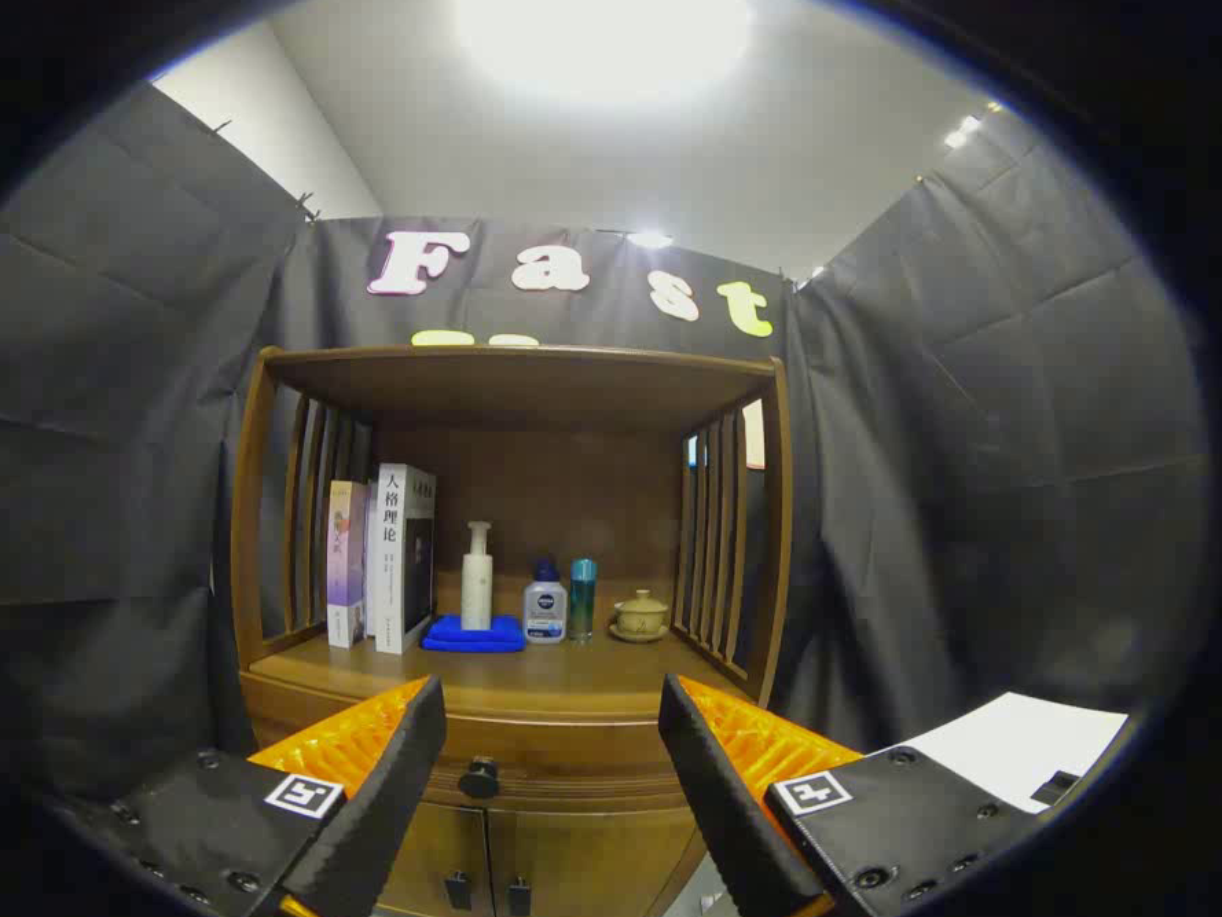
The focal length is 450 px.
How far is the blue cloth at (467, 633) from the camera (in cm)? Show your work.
Real size ≈ 12.8 cm
Opposite edges: (426, 633), (523, 633)
Apparent size = 523 − 426 = 97 px
Depth = focal length × real size / apparent size = 450 × 12.8 / 97 = 59.4 cm
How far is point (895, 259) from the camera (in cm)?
91.0
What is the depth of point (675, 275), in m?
1.442
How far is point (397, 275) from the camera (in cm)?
124.6
